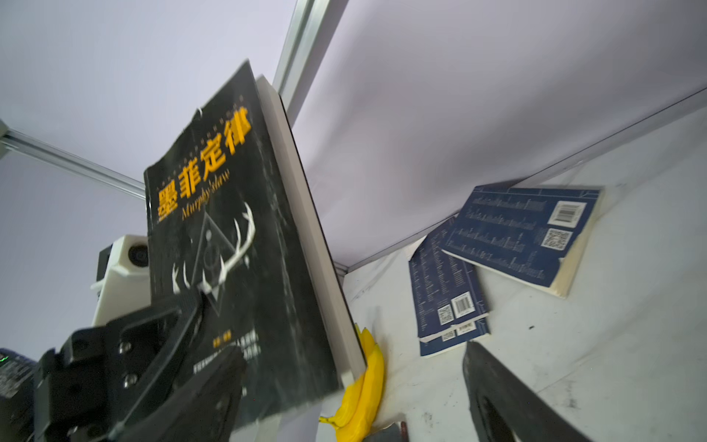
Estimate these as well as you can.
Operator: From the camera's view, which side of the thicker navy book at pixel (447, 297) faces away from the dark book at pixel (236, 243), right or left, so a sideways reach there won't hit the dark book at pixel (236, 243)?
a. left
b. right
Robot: b. right
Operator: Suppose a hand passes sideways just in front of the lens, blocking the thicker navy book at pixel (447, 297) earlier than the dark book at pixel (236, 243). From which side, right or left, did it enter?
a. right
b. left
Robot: a. right
